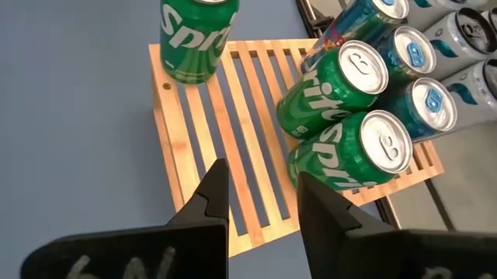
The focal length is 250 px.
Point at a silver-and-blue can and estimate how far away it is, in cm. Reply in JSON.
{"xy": [370, 18], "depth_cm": 24.6}
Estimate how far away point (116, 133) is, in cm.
39.7
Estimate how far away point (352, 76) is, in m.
0.213
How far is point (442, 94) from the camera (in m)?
0.231
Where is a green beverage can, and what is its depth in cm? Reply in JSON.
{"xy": [354, 156], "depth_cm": 19.9}
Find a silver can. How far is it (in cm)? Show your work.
Pixel: (461, 35)
Edge pixels: (444, 17), (466, 66)
Size in the image = sqrt((466 - 444)^2 + (66 - 17)^2) = 54 px
Real size ≈ 5.3 cm
Depth = focal length * real size / size in the image = 250 * 5.3 / 54 = 24.5 cm
